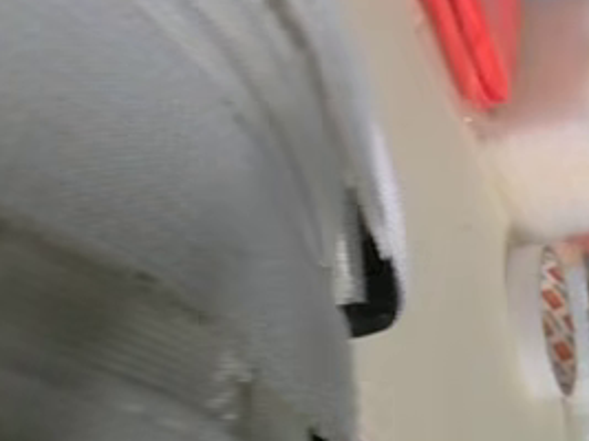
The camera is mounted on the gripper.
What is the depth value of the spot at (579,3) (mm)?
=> 482
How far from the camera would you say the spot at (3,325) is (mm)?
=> 61
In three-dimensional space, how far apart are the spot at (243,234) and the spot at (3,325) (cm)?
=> 2.1
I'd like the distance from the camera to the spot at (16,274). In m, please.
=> 0.062
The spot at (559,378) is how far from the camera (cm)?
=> 45.8
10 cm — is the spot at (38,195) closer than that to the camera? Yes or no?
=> Yes.
